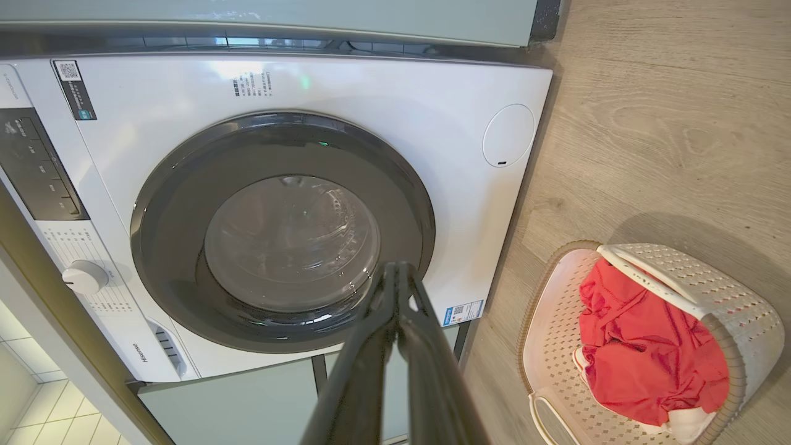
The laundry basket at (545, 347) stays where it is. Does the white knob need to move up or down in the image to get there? down
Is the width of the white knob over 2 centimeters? yes
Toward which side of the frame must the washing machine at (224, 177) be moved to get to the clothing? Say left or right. right
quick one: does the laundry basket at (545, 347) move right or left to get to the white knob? left
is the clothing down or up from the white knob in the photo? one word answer down
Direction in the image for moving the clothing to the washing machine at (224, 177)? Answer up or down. up
